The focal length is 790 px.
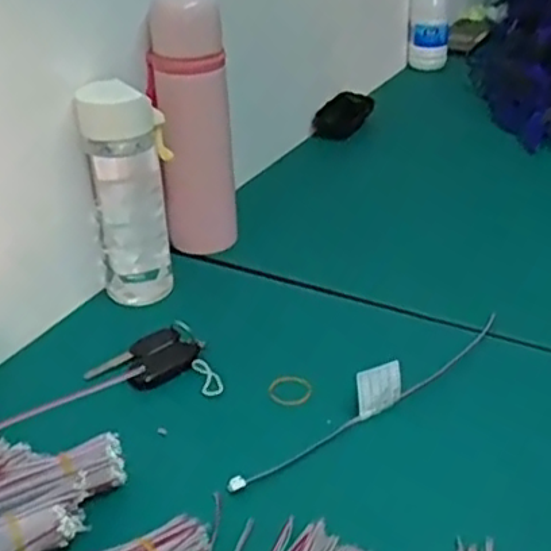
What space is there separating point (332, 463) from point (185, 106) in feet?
1.139

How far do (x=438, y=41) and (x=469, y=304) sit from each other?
48.9 centimetres

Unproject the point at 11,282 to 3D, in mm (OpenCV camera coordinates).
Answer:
(-207, 6, 631)

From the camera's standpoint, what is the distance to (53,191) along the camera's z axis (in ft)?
2.108

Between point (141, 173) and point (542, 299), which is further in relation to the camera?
point (542, 299)

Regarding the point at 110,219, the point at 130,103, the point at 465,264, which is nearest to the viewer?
the point at 130,103

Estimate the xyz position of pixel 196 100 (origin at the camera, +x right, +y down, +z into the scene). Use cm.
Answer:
(-6.9, -15.4, 70.0)

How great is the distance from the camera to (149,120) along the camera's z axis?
640 millimetres

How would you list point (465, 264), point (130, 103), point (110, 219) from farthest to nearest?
point (465, 264)
point (110, 219)
point (130, 103)

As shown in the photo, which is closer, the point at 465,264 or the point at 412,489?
the point at 412,489

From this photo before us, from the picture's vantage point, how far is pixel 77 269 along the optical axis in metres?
0.687

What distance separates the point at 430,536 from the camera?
72.1 centimetres

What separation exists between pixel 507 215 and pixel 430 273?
9.22 inches

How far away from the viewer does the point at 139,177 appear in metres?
0.652

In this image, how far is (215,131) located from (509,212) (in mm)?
601

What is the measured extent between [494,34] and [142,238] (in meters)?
0.822

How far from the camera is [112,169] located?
2.113 ft

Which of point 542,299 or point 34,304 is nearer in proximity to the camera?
point 34,304

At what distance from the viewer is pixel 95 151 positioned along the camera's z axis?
0.643 m

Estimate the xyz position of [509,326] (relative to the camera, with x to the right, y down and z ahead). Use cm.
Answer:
(44.6, 9.6, 148.3)

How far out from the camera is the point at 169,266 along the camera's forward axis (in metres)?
0.728

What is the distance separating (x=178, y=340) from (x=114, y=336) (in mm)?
78

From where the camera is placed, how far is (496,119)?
3.354 ft
